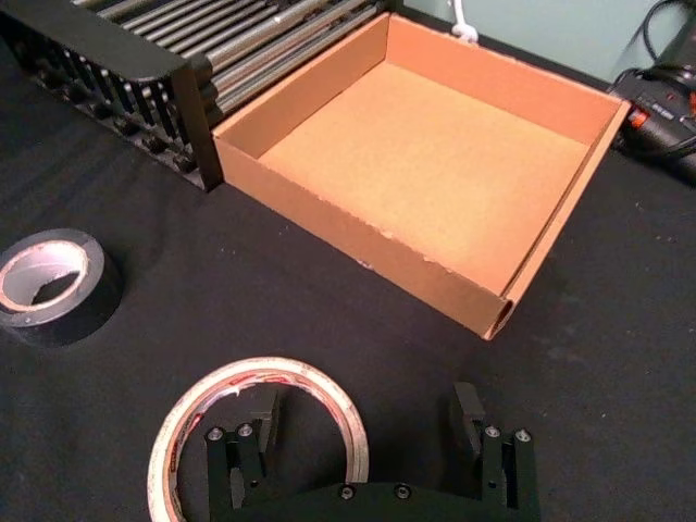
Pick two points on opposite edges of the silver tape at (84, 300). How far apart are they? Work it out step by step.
Actual size ≈ 6.3 cm
Edge pixels: (60, 228), (60, 345)
Apparent size = 345 - 228 = 117 px
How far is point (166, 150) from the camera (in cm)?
29.5
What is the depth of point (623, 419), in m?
0.20
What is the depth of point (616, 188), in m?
0.29
